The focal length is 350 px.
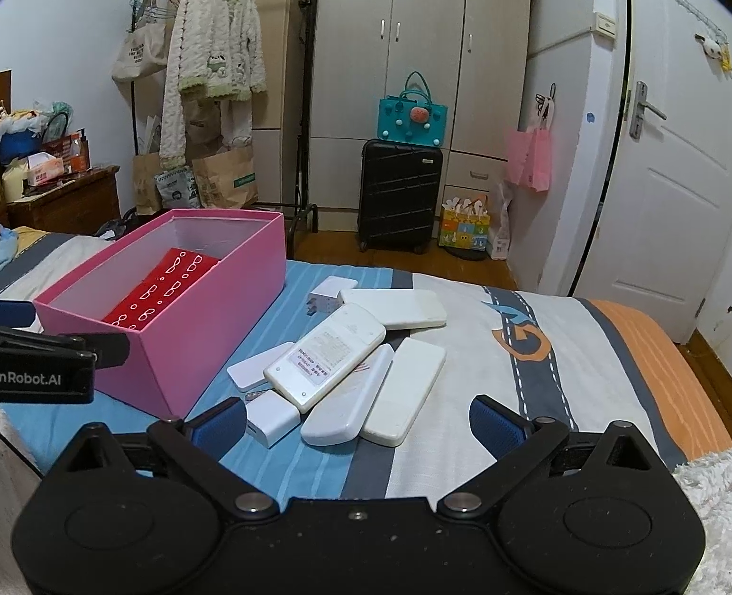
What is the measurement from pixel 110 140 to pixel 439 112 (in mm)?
1626

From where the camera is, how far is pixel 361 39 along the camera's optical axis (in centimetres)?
136.4

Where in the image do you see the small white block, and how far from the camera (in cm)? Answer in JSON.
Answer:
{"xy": [271, 416], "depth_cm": 28.1}

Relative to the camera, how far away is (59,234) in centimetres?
67.0

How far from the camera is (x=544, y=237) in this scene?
131.3 centimetres

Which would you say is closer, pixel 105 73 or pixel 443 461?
pixel 443 461

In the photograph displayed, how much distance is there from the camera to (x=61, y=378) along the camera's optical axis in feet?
0.342

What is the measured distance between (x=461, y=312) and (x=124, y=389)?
410mm

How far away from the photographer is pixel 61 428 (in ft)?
0.802

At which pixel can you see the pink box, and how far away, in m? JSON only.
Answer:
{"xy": [208, 324], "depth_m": 0.323}

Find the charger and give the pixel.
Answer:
(329,293)

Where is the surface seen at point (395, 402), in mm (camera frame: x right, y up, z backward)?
(27, -94, -305)

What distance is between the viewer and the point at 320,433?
262mm

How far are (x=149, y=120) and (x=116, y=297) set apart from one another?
1619 millimetres

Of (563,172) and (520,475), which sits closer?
(520,475)

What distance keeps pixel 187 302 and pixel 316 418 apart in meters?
0.153

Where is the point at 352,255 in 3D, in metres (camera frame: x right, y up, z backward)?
(-0.065, 0.197, -1.652)

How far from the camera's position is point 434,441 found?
283 millimetres

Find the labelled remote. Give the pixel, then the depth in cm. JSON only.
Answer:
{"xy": [327, 355], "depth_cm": 32.5}

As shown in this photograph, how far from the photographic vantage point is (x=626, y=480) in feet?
0.166

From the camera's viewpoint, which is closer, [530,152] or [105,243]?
[105,243]
